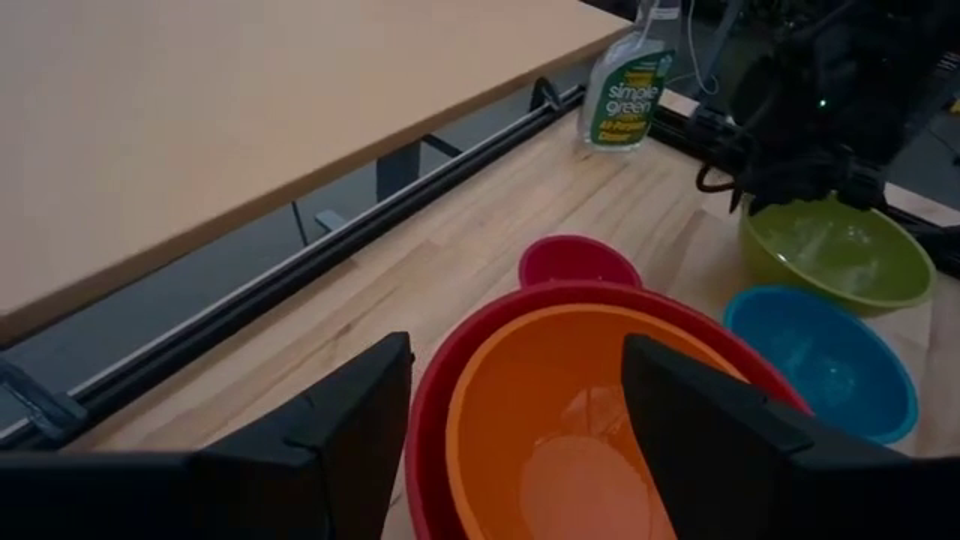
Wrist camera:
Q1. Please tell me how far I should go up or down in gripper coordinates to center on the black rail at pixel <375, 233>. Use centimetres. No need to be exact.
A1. Shift 8cm down.

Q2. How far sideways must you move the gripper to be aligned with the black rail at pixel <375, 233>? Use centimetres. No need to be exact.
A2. From here, 13cm to the left.

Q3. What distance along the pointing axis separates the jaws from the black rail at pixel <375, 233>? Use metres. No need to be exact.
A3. It's 0.41m.

